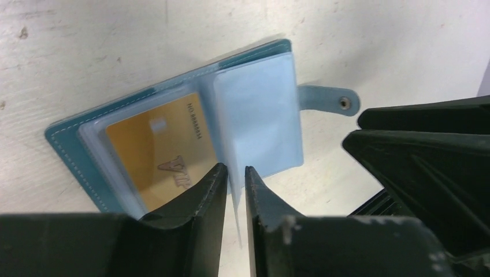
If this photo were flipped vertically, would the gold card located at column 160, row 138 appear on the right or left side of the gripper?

left

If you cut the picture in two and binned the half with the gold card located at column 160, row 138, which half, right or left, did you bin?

left

